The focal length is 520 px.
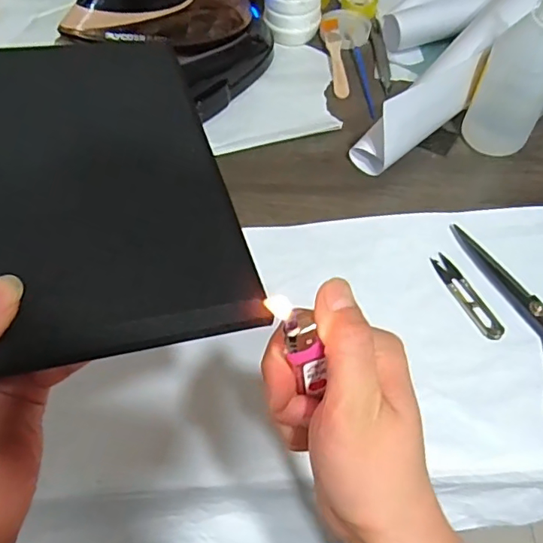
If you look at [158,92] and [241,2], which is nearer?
[158,92]

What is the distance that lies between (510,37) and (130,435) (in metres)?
0.535

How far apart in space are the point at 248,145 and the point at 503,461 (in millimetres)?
423

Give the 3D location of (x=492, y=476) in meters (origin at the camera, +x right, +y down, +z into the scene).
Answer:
(0.186, 0.173, 0.439)

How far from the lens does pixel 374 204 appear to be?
587mm

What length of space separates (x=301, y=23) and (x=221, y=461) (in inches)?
22.36

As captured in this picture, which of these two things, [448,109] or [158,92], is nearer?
[158,92]

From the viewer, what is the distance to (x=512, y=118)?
577mm

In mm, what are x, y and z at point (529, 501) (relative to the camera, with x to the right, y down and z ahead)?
(229, 204, 462)

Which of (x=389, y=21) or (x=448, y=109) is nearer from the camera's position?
(x=448, y=109)

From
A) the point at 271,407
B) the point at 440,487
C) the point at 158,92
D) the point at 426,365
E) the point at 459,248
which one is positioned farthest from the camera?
the point at 459,248

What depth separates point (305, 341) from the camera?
22.3cm

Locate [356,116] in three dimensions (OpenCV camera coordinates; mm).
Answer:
(106, -195, 652)

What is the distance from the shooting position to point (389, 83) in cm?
68.4

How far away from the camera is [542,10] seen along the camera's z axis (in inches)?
19.66

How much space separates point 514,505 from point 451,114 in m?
0.420

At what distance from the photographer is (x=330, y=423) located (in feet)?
0.696

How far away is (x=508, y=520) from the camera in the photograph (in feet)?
1.578

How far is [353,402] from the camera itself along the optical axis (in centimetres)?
21.0

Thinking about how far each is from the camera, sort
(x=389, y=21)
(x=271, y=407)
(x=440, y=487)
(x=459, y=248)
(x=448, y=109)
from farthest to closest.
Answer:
(x=389, y=21), (x=448, y=109), (x=459, y=248), (x=440, y=487), (x=271, y=407)

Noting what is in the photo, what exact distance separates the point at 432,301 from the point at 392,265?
54 mm

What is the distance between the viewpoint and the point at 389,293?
525mm

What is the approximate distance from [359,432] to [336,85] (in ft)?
1.851
